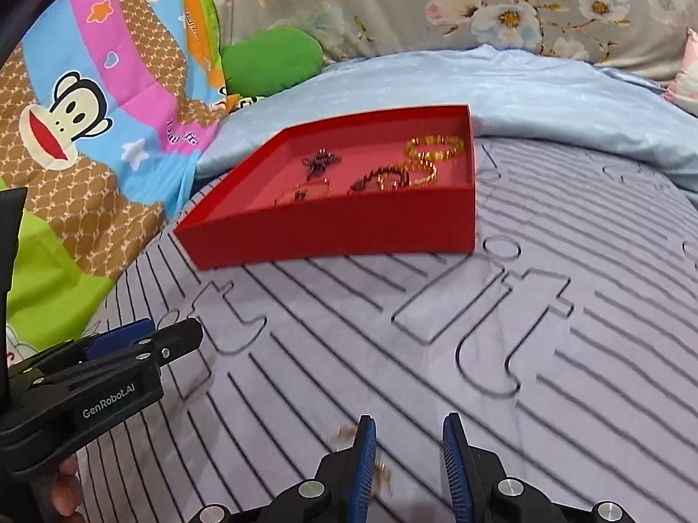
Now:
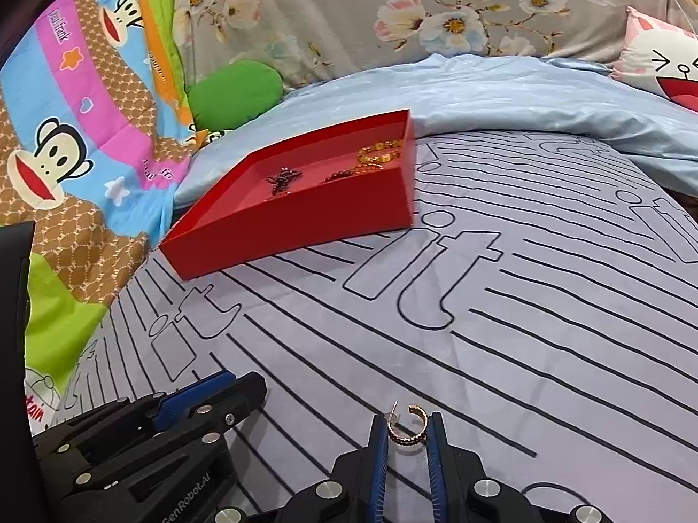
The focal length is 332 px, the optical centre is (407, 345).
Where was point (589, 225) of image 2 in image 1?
[659, 283]
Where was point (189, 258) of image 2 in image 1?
[207, 248]
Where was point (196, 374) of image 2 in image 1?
[212, 398]
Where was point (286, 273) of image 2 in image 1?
[323, 288]
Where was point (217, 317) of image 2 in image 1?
[237, 328]
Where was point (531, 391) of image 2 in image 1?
[591, 484]
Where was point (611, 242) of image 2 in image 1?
[678, 309]
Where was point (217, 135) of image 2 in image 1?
[248, 101]
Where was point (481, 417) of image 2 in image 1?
hidden
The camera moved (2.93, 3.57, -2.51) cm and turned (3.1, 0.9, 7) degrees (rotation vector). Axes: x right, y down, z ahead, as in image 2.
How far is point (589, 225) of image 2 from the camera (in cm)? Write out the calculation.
Same point in image 1: (659, 283)
Lens distortion: too large to triangulate
Estimated depth: about 20.7 cm
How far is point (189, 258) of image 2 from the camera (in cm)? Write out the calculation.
Same point in image 1: (207, 248)
Lens distortion: too large to triangulate
Estimated depth: about 25.5 cm
